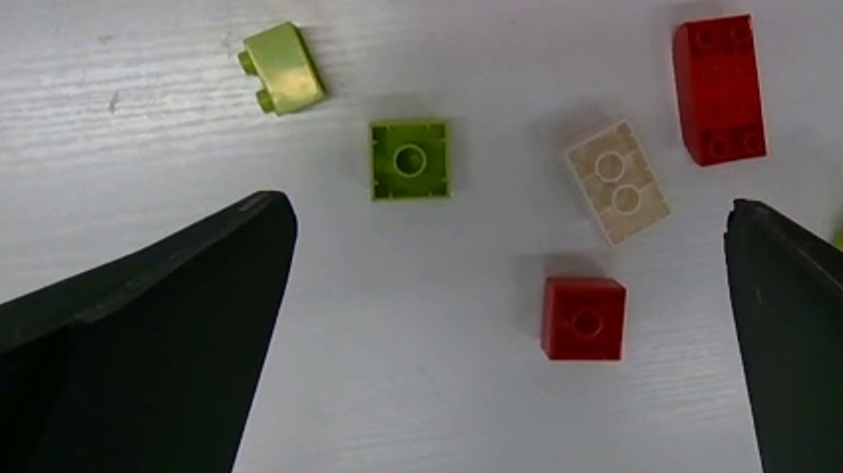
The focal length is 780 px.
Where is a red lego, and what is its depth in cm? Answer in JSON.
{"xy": [714, 50], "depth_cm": 33.9}
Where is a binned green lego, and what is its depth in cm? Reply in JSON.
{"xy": [408, 148], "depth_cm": 31.6}
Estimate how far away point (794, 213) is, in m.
0.371
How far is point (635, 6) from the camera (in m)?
0.351
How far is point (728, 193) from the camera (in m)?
0.364
